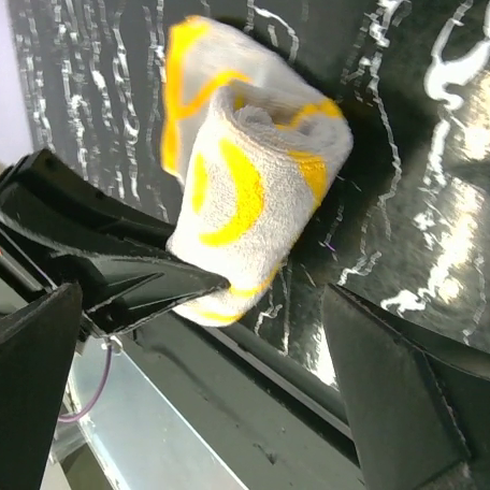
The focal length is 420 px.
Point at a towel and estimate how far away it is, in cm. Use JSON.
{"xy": [257, 145], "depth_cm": 16.5}
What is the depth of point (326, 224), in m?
0.229
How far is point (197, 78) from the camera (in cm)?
26.6
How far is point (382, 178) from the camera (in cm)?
19.5
